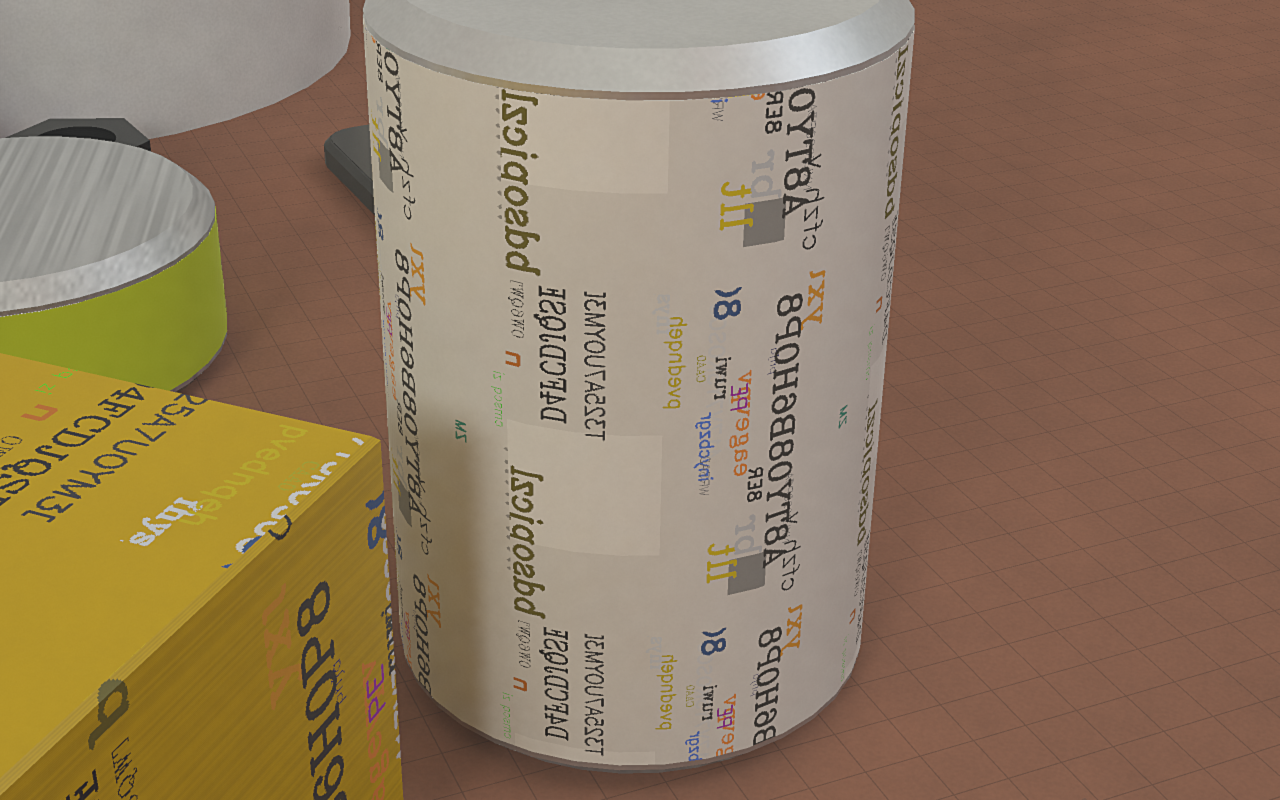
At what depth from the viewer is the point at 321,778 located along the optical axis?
216mm

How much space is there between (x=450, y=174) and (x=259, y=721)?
0.235ft

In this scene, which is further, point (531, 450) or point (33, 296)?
point (33, 296)

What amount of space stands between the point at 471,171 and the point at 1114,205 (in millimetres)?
278

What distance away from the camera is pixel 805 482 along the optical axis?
0.248m

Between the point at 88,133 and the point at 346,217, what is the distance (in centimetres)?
6.9

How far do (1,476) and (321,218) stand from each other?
250 mm

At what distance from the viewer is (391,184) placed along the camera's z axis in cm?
23.9

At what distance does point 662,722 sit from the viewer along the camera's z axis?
0.258 meters

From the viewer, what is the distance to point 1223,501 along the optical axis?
33.7cm

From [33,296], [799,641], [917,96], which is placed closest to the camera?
[799,641]

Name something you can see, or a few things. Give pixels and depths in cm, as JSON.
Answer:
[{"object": "can", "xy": [634, 358], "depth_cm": 23.0}]

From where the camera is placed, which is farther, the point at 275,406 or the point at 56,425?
the point at 275,406

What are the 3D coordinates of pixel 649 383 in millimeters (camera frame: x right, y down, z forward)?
(1, -2, 231)

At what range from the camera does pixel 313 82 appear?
0.536 meters

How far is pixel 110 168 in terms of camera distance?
0.380m

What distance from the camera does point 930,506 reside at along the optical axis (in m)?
0.334

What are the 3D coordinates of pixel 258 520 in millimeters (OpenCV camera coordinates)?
(-41, 13, 196)
